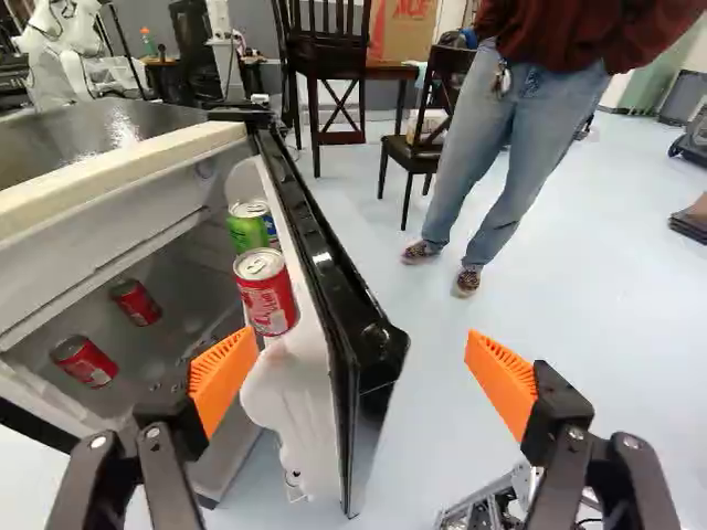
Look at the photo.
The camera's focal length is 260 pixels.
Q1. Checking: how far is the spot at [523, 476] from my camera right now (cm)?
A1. 31.8 centimetres, roughly.

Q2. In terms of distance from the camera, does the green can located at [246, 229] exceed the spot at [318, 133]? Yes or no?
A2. No.

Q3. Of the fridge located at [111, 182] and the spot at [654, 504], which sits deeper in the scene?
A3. I think the fridge located at [111, 182].

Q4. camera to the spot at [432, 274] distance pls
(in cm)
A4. Roughly 141.3 centimetres from the viewpoint.

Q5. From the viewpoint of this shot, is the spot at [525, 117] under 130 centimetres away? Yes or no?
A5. Yes.

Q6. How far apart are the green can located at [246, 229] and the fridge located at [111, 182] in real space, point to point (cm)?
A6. About 18.2 centimetres.

